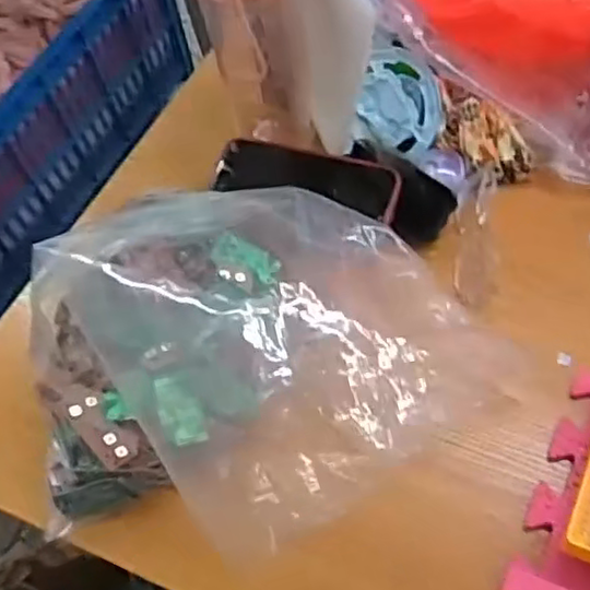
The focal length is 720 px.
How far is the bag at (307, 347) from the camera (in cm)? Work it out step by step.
Edges: (36, 373), (522, 373)
Real span ≈ 36.3 cm
Span in pixels = 522 − 36 = 486 px
Depth = focal length × real span ÷ span in pixels = 720 × 36.3 ÷ 486 = 53.8 cm
